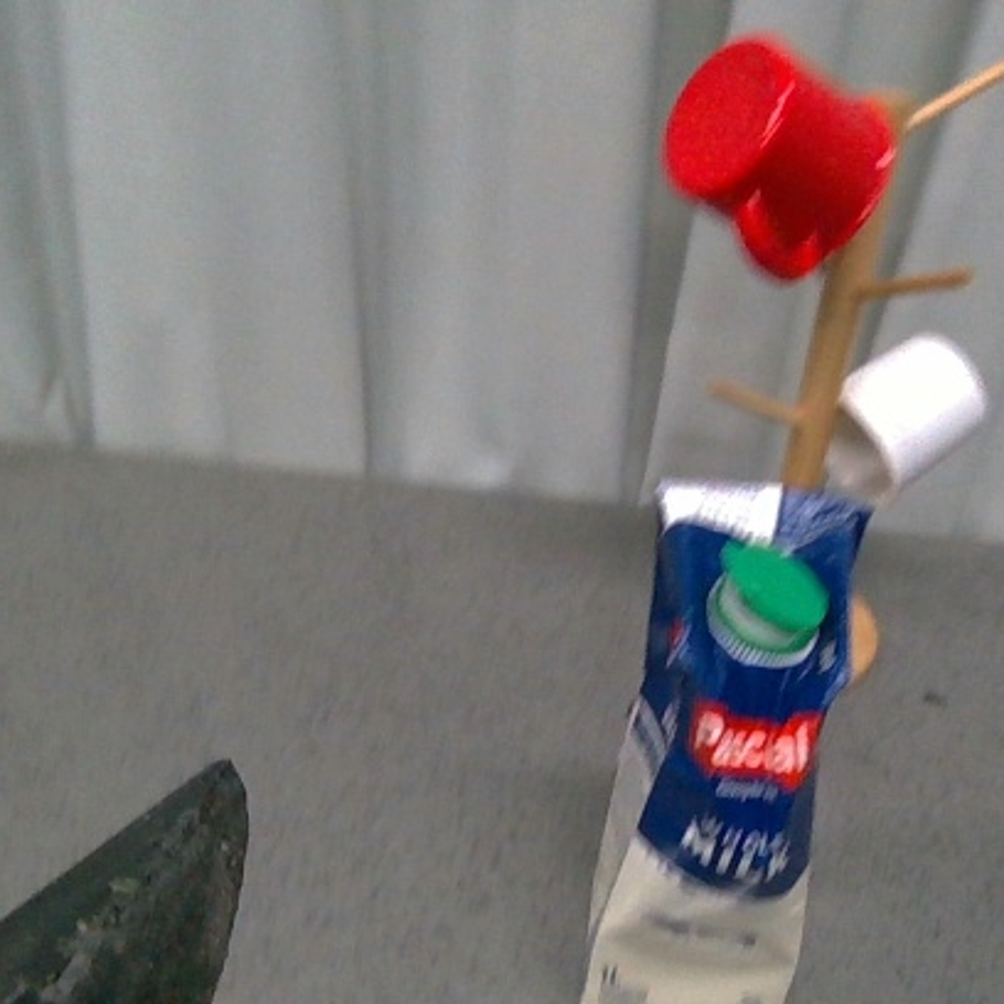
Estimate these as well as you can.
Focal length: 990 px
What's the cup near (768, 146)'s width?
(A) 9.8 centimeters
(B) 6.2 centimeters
B
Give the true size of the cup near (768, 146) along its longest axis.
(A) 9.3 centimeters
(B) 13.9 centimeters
A
